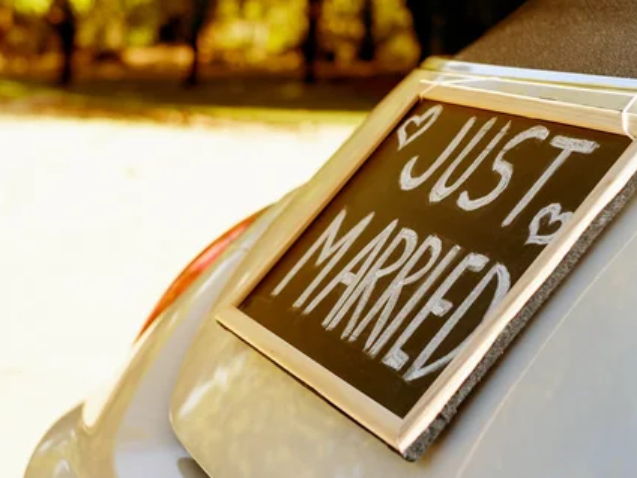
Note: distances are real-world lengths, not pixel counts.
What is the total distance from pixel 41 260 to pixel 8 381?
2.22m

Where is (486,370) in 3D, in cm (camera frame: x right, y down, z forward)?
(19, 15, 115)

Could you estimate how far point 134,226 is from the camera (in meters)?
7.70

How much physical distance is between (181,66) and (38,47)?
5.43 meters

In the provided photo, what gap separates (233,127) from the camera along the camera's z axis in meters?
15.8

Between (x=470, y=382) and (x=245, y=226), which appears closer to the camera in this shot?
(x=470, y=382)

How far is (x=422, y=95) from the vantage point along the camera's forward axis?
1.64 m

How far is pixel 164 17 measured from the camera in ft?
75.1

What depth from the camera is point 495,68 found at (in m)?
1.66

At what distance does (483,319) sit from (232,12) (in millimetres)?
27404

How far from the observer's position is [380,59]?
3222 centimetres

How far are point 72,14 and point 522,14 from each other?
20550mm

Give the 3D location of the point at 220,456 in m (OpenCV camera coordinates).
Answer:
(-0.14, 0.31, 1.46)

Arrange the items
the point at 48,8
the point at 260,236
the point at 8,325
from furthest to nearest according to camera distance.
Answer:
the point at 48,8, the point at 8,325, the point at 260,236

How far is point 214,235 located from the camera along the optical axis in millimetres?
7332

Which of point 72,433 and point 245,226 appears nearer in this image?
point 72,433

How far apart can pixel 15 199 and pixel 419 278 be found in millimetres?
7848

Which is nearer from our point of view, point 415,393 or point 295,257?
point 415,393

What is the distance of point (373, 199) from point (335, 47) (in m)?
30.7

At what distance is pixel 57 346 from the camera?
486 centimetres

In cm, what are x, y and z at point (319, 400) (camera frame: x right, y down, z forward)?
(0, 22, 137)

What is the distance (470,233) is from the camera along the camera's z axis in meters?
1.33

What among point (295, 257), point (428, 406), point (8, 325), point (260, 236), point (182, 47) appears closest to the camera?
point (428, 406)
